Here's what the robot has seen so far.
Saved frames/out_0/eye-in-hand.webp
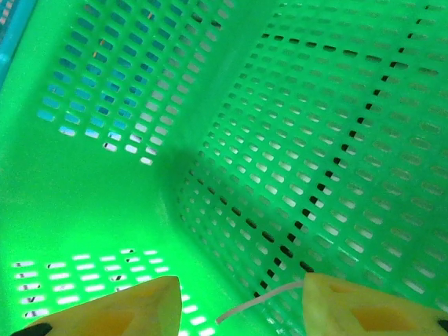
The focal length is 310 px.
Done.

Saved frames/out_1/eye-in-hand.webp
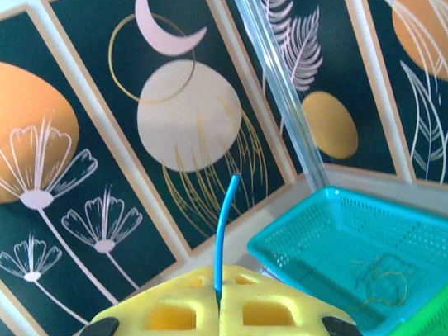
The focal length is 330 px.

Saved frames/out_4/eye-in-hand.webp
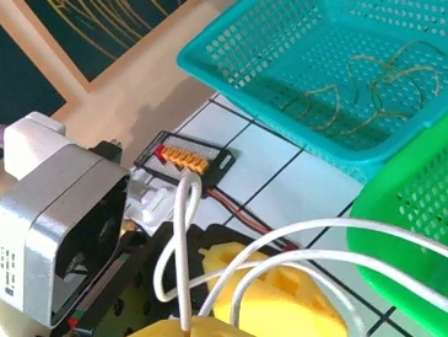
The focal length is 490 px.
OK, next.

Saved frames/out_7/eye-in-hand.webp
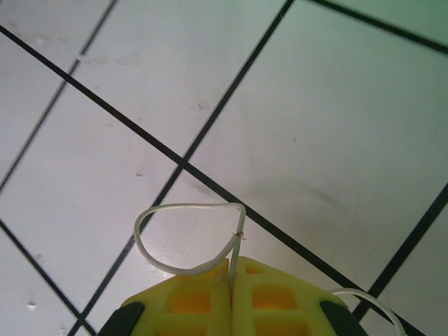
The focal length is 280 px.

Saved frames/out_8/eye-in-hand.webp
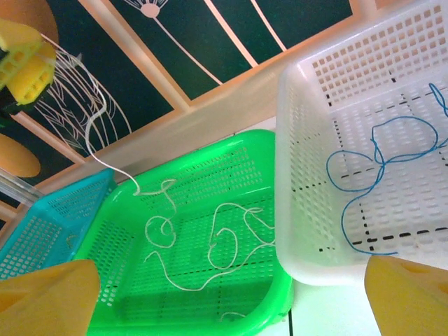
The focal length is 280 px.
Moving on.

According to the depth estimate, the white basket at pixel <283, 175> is 30 centimeters from the camera.
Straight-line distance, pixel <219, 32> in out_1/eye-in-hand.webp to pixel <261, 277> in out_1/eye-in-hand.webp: 75 centimeters.
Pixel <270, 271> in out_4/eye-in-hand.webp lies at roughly 20 centimeters from the camera.
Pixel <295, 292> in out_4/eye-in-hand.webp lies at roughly 20 centimeters from the camera.
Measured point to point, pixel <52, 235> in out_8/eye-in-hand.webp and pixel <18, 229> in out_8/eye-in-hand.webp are 8 centimeters apart.
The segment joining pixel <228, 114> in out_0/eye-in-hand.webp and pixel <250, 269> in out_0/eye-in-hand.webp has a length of 9 centimeters.
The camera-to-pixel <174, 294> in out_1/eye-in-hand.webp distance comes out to 7 centimeters.
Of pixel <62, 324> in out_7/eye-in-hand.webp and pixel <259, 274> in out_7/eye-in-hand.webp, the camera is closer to pixel <259, 274> in out_7/eye-in-hand.webp.
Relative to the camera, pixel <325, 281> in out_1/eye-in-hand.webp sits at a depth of 68 centimeters.
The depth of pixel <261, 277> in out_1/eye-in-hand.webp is 8 centimeters.
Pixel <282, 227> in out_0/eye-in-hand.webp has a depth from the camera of 15 centimeters.
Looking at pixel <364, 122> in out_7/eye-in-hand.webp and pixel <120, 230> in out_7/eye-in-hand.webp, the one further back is pixel <120, 230> in out_7/eye-in-hand.webp.
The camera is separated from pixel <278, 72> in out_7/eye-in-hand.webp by 13 centimeters.
